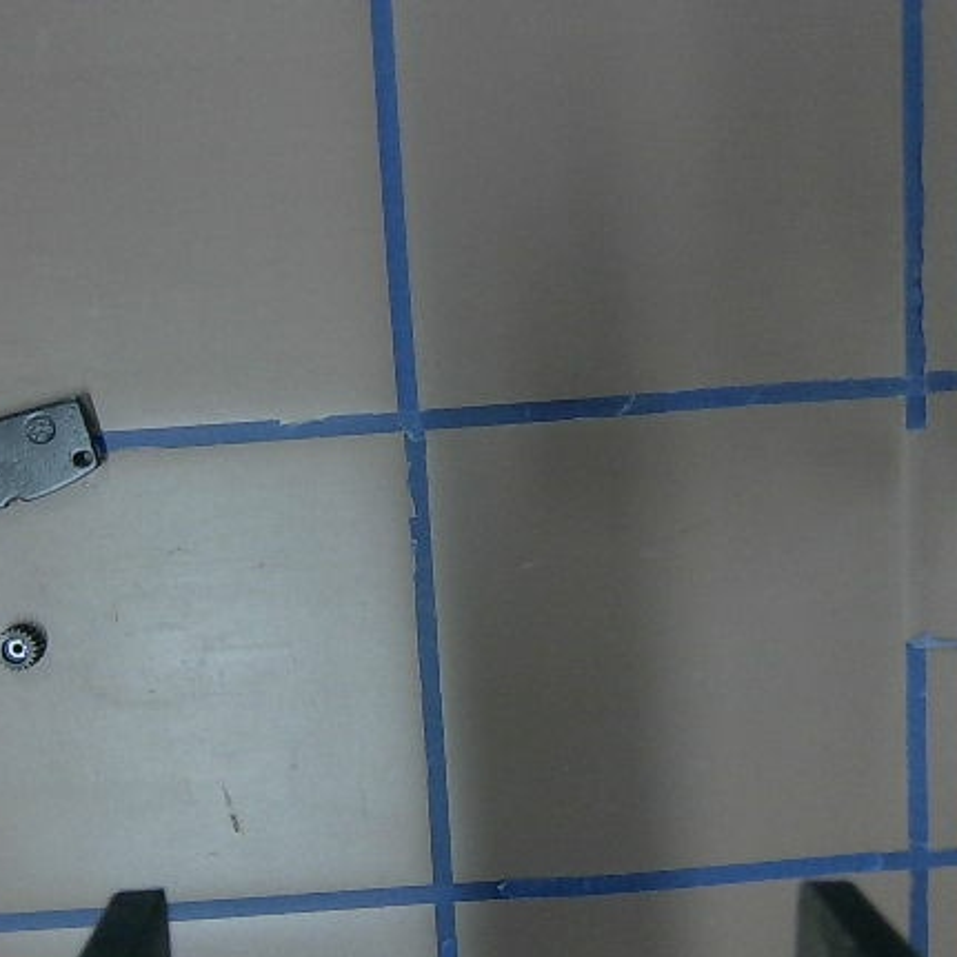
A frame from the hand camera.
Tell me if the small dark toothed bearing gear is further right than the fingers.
No.
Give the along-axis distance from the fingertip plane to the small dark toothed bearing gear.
In the gripper's forward direction, the gap from the tips to the small dark toothed bearing gear measures 13.2 inches.
